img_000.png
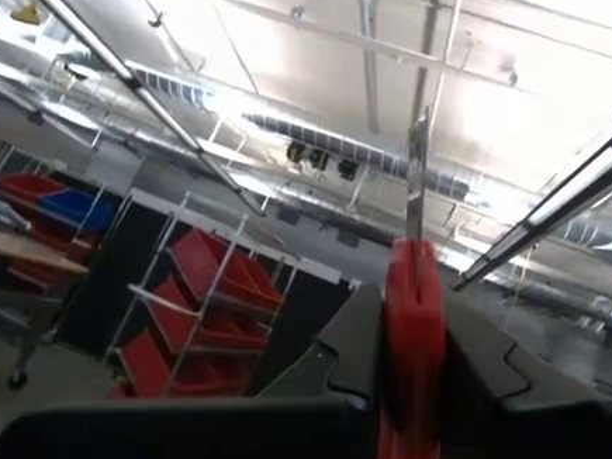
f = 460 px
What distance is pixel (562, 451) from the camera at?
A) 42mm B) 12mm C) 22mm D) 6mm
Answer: A
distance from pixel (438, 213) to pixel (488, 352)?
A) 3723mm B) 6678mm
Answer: A
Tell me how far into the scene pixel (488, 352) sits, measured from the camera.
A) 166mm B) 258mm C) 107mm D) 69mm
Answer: D
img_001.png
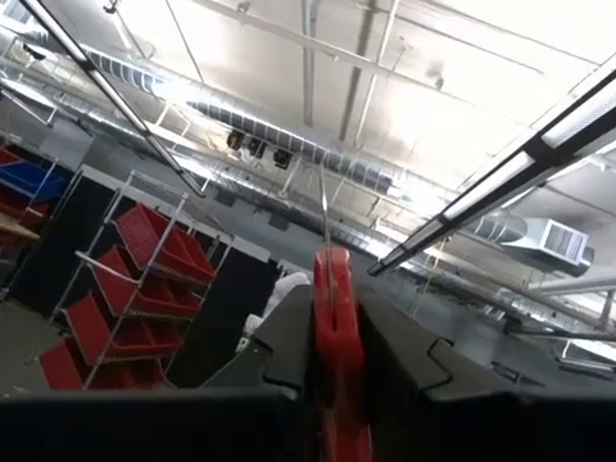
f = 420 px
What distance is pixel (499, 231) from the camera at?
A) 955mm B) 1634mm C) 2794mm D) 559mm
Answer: C
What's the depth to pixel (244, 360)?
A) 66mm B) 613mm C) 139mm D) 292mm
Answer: A
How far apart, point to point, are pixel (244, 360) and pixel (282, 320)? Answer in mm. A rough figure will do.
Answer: 18mm.
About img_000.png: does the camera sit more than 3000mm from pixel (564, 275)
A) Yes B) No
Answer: A
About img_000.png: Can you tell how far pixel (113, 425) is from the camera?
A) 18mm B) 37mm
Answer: B
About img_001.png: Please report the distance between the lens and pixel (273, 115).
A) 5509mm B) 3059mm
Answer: B
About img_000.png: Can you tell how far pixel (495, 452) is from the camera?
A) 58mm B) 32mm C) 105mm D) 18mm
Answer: A
